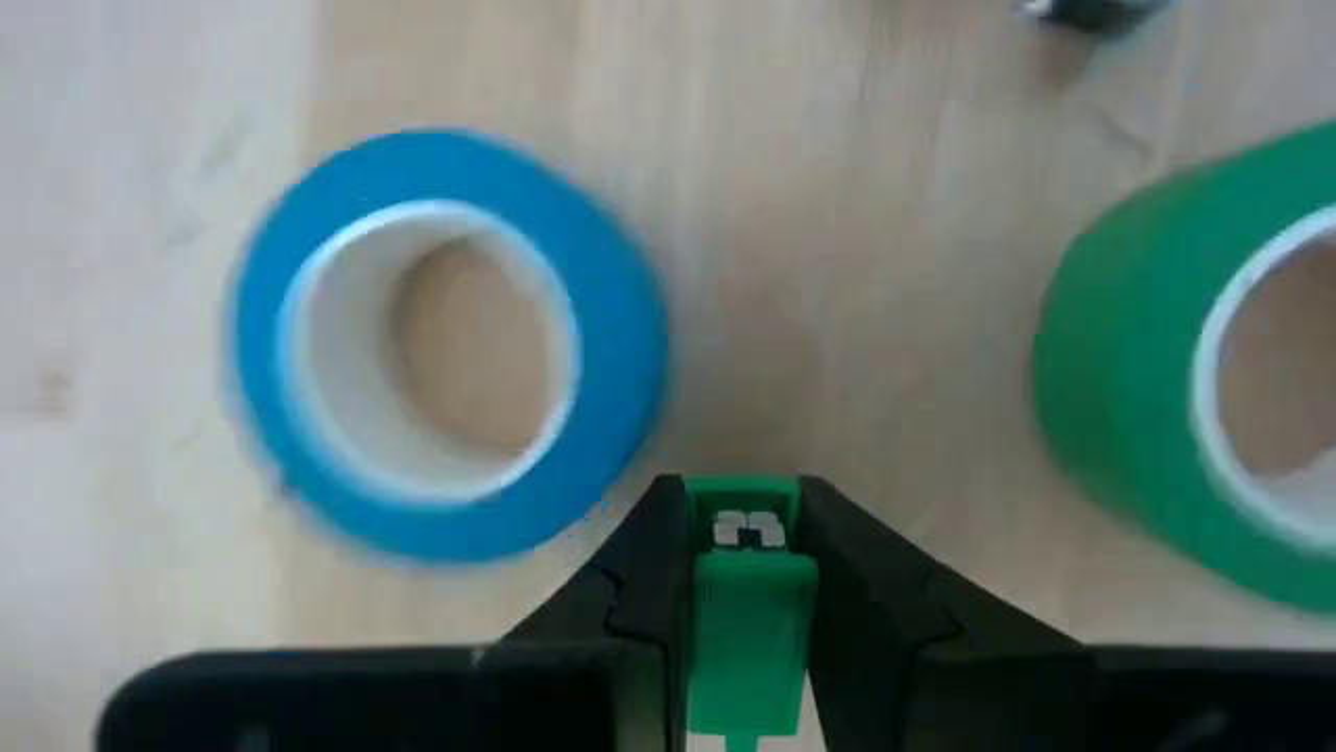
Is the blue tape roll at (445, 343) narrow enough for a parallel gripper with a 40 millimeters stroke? Nope.
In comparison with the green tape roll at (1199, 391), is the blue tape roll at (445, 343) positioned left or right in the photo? left
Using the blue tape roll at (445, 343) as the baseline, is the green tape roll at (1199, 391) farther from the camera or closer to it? closer
